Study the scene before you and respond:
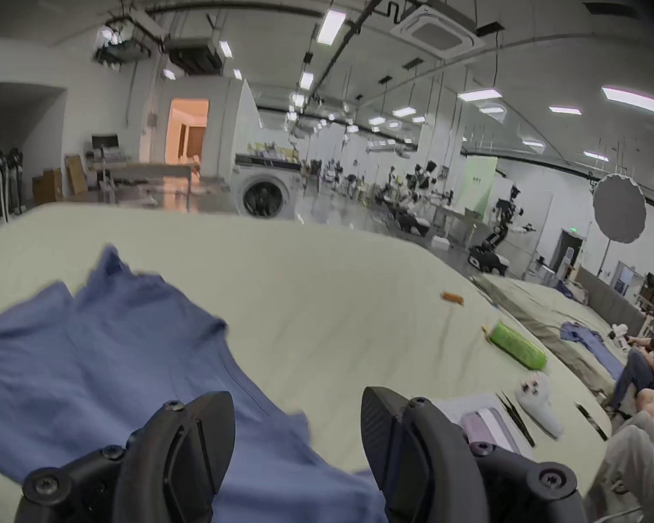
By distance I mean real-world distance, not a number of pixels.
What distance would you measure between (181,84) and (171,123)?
1155 mm

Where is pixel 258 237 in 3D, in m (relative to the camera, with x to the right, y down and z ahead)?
(-0.212, -0.077, 0.753)

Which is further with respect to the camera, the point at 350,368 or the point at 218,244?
the point at 218,244

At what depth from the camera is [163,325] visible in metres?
0.307

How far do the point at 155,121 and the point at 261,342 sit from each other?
7529mm

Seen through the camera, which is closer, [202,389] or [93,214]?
[202,389]

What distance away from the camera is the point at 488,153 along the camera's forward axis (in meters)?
8.595

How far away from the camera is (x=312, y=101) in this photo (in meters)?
7.410

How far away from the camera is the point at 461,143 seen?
6141mm

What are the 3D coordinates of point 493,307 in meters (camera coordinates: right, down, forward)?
(0.551, 0.136, 0.689)

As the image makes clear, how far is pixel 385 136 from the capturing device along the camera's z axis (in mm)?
7827

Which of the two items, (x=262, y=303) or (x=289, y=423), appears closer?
(x=289, y=423)

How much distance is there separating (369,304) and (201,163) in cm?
697.8

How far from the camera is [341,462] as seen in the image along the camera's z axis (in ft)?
0.643

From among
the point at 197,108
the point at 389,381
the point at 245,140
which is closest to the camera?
the point at 389,381

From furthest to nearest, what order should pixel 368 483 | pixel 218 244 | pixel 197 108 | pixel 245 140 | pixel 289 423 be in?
pixel 245 140 → pixel 197 108 → pixel 218 244 → pixel 289 423 → pixel 368 483

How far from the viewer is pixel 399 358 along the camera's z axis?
0.369 m

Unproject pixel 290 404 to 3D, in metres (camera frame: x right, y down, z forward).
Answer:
(-0.040, 0.166, 0.253)

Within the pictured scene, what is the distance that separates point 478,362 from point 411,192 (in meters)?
5.658

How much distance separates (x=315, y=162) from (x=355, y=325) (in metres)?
8.154

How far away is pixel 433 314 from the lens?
1.760 ft

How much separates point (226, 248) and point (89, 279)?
0.355m

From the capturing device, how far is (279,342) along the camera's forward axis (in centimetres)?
34.8
